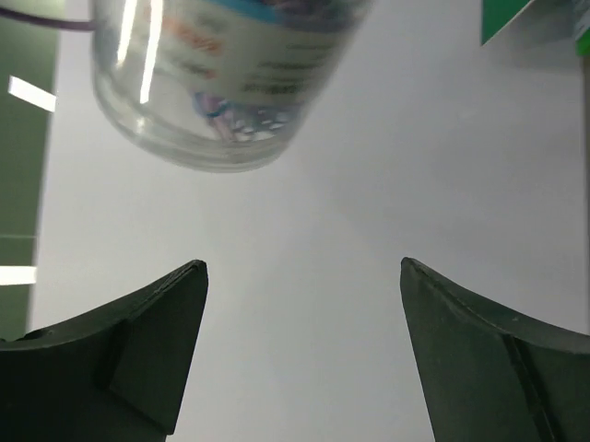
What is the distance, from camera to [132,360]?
87 mm

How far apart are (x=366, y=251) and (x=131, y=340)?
514 mm

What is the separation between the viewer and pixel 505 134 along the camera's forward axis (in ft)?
1.799

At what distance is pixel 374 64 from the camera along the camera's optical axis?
596 mm

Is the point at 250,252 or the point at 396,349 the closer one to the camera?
the point at 396,349

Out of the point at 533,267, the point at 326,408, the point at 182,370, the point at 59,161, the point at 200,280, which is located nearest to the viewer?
the point at 182,370

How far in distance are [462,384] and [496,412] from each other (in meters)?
0.016

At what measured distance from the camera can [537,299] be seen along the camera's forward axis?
1.720 feet

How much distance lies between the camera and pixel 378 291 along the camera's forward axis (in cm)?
57.1

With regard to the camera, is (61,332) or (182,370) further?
(182,370)

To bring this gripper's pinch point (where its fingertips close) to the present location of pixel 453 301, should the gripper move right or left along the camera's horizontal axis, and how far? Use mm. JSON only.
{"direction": "right", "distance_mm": 41}

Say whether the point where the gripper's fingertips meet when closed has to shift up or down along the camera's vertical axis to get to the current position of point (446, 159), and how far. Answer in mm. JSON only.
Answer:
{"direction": "up", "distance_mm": 116}

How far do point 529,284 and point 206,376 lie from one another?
21.12 inches

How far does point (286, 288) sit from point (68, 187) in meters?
0.470

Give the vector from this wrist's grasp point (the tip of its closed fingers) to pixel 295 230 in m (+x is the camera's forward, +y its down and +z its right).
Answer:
(0.452, -0.004, -0.008)

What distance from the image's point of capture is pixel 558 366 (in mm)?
56

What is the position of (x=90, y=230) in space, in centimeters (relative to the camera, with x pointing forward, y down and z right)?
(67.7, 1.7, -39.6)

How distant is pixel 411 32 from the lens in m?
0.587

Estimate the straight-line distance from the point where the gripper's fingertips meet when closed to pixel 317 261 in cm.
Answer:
44.6

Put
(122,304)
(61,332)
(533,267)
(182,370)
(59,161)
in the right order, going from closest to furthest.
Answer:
(61,332) < (122,304) < (182,370) < (533,267) < (59,161)

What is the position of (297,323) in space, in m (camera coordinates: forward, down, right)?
(0.591, 0.168, -0.004)

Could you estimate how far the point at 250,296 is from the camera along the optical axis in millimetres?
609

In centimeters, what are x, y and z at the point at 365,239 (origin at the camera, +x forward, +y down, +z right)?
(58.0, 2.9, 10.6)

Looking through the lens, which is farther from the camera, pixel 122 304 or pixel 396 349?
pixel 396 349

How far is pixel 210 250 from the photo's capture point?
62.8 cm

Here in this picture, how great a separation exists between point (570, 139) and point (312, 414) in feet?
1.907

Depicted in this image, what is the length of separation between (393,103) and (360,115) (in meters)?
0.055
